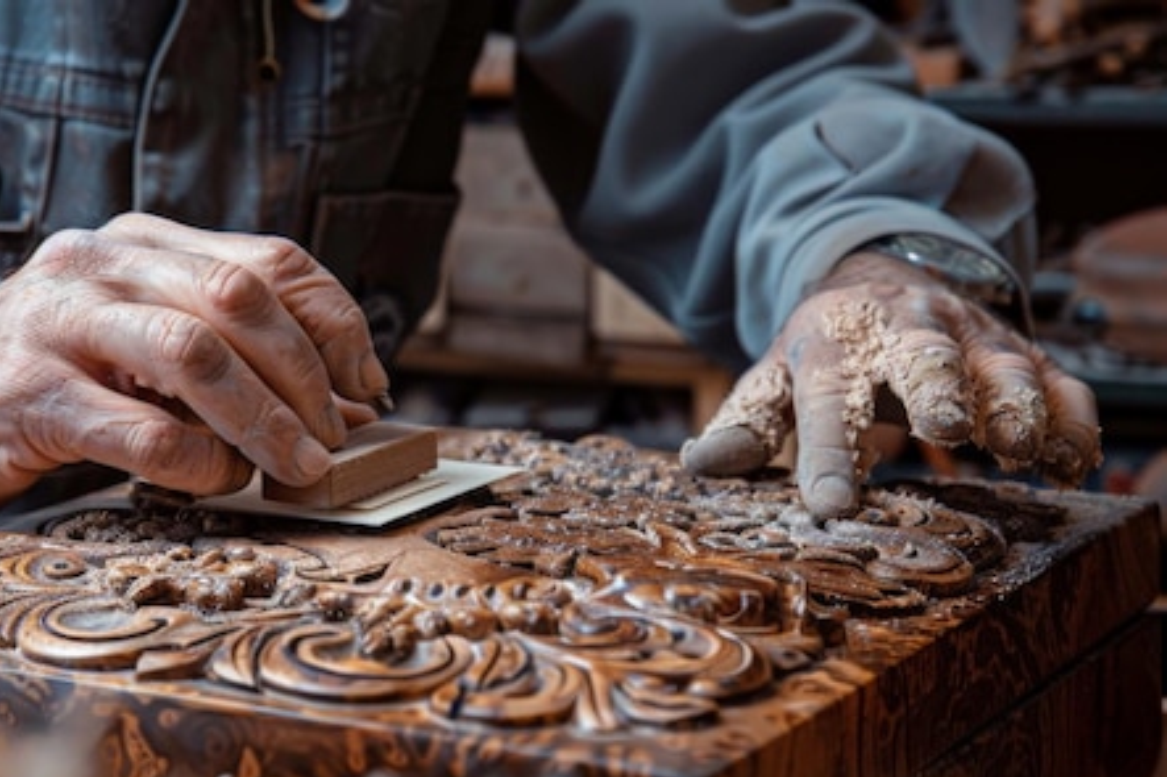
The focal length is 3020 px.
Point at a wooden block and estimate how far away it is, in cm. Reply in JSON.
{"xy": [364, 467], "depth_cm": 80.6}
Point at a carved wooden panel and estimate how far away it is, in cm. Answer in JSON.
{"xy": [478, 643], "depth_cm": 66.4}
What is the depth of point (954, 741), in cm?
69.7
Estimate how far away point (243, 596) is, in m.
0.704
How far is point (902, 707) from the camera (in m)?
0.669
